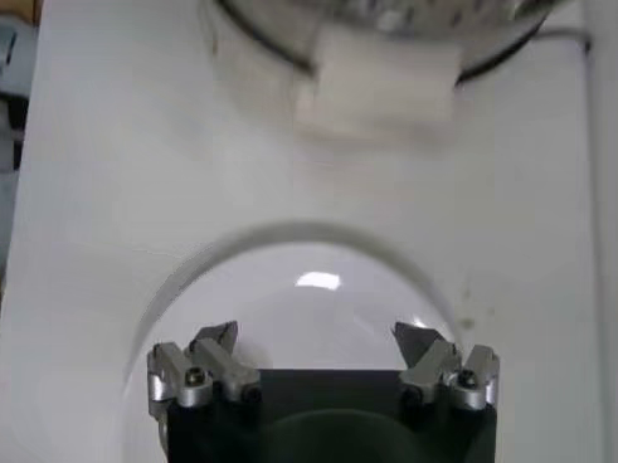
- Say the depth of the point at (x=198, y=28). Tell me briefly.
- Estimated at 429 mm.
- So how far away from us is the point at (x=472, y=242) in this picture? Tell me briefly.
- 442 mm from the camera.
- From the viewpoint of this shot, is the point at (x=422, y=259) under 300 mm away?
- no
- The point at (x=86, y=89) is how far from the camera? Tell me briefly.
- Around 404 mm.
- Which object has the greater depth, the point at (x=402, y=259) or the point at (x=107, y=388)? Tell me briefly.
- The point at (x=402, y=259) is farther.
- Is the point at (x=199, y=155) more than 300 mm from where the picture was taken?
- yes
